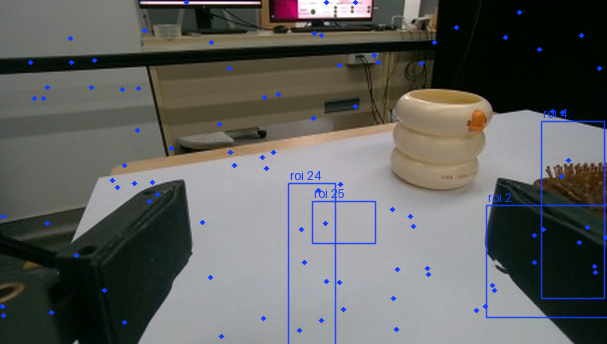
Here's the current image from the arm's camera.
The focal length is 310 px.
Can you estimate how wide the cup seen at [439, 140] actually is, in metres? 0.100 m
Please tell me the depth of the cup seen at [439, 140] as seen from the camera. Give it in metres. 0.332 m
